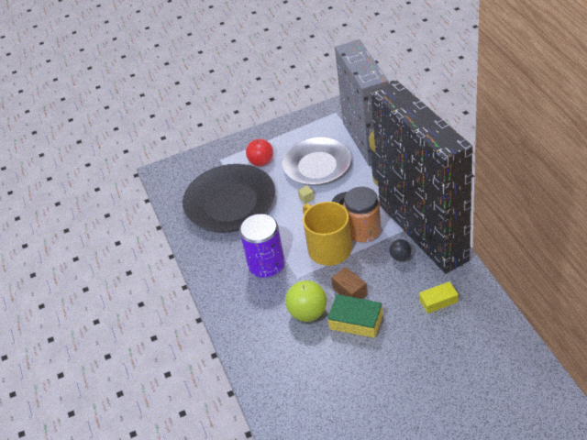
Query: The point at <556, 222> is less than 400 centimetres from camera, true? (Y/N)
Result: Y
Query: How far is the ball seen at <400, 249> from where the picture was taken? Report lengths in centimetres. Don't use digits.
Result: one hundred seventy-five centimetres
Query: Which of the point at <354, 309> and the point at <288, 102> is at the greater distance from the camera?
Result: the point at <288, 102>
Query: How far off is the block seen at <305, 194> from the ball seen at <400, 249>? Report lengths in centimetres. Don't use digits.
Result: twenty-six centimetres
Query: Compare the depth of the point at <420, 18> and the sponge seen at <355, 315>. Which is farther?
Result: the point at <420, 18>
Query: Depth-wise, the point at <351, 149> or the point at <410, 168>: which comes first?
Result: the point at <410, 168>
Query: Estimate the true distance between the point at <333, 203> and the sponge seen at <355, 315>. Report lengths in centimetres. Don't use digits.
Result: twenty-four centimetres
